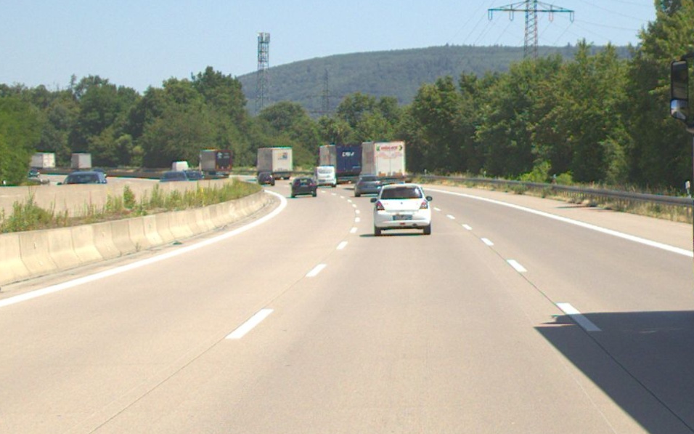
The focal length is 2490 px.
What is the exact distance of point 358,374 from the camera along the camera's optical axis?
64.4ft

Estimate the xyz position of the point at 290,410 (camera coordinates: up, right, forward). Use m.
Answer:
(-1.27, -0.37, 16.51)

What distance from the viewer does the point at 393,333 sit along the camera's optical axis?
977 inches

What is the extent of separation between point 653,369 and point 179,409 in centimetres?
431

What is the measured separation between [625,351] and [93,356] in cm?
478

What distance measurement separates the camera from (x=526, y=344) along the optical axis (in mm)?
22596

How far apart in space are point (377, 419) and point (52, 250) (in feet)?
101

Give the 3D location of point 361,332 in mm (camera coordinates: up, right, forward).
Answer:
(-1171, 144, 25380)

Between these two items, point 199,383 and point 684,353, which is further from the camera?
point 684,353

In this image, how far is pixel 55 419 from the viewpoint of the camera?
16.3 meters

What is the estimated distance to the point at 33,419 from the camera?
16126 mm

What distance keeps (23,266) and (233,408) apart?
26.2 m

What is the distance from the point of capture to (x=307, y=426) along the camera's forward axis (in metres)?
15.4

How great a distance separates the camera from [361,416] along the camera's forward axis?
1602cm

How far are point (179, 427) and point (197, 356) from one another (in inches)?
267

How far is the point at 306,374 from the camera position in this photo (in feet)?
65.2

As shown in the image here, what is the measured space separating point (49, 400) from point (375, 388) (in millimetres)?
2363

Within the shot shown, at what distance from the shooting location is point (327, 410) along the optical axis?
16.5 meters

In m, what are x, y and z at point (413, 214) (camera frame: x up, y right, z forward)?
(0.06, 1.90, 71.39)
